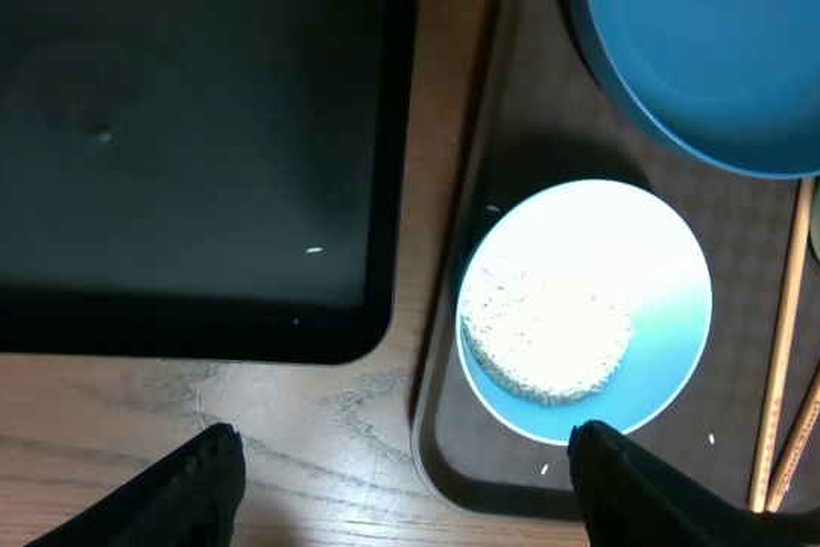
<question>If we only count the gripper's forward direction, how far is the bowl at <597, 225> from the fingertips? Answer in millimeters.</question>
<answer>The bowl at <597, 225> is 153 millimeters ahead.</answer>
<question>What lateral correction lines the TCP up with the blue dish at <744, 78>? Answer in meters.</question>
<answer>0.182 meters to the right to line up with the blue dish at <744, 78>.</answer>
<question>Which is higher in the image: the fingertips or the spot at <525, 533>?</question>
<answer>The fingertips are higher in the image.</answer>
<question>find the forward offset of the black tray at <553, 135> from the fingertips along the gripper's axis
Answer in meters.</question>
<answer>Estimated 0.186 meters.</answer>
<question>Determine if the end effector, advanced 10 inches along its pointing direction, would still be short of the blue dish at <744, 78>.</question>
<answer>nope</answer>
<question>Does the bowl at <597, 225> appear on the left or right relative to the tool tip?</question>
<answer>Easy: right.</answer>
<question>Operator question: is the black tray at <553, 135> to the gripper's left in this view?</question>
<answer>nope</answer>
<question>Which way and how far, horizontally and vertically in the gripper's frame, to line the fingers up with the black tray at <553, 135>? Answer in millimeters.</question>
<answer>The sideways and vertical offset from the gripper's axis to the black tray at <553, 135> is 77 millimeters to the right and 25 millimeters up.</answer>
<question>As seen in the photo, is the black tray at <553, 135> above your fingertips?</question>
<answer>Yep.</answer>
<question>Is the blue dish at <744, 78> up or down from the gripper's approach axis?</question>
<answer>For pointing at the blue dish at <744, 78>, the required vertical shift in the gripper frame is up.</answer>
